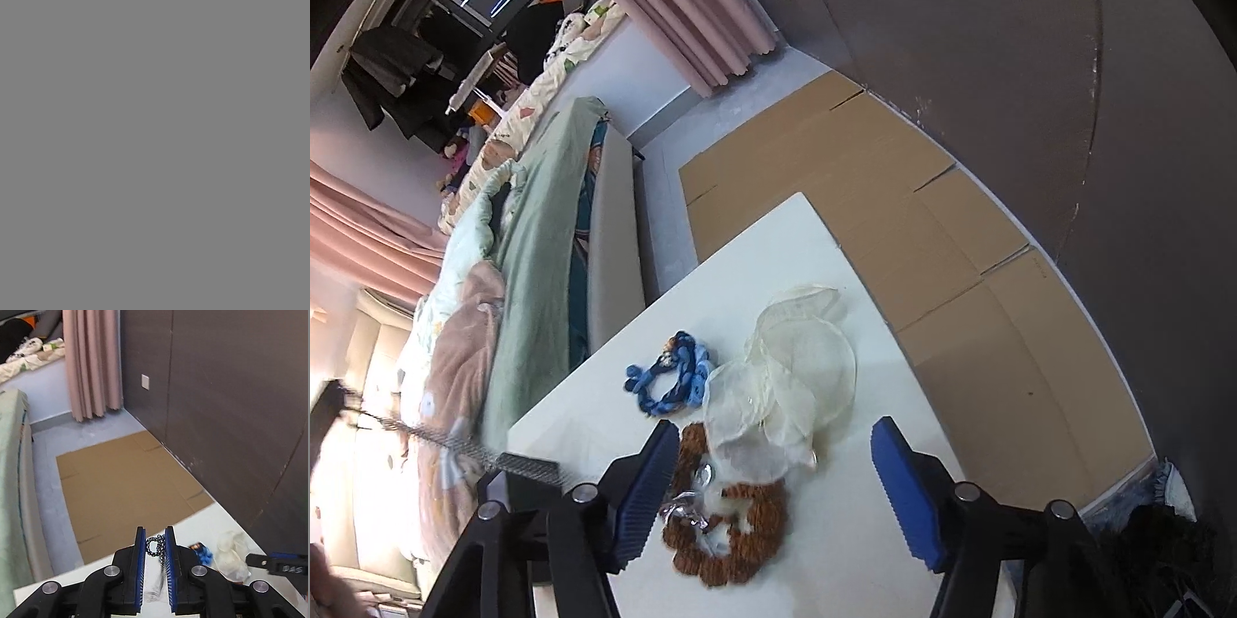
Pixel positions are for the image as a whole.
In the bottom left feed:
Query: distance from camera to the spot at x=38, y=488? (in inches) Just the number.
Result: 40.2
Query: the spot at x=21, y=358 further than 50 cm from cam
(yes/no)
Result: yes
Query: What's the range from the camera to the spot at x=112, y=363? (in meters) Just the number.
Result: 1.390
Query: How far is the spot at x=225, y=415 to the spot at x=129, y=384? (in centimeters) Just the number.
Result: 97.8
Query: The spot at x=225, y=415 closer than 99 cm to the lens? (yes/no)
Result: yes
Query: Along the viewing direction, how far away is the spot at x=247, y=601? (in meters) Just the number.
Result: 0.057
